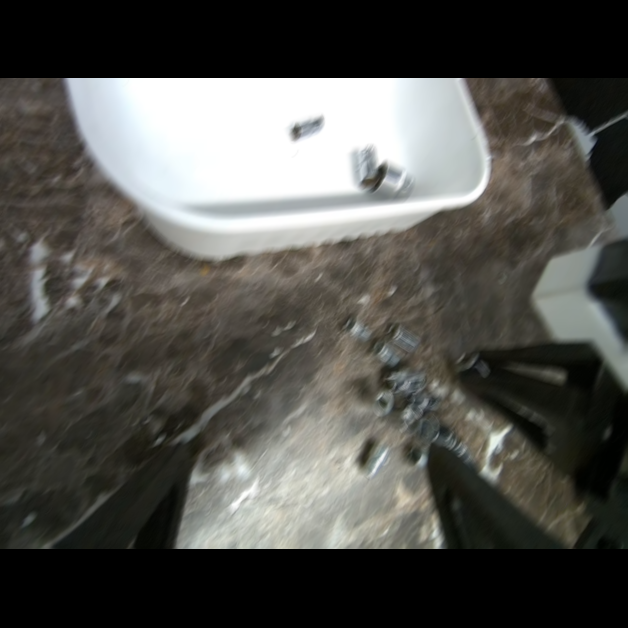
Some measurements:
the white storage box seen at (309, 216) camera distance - 125 mm
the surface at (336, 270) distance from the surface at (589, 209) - 452 mm
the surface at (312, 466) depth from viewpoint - 166 mm
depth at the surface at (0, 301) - 126 mm
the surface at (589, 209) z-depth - 393 mm
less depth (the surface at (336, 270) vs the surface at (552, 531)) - the surface at (336, 270)
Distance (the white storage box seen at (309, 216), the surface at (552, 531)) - 321 mm
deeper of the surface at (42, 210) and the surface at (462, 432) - the surface at (462, 432)
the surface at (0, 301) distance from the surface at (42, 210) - 48 mm
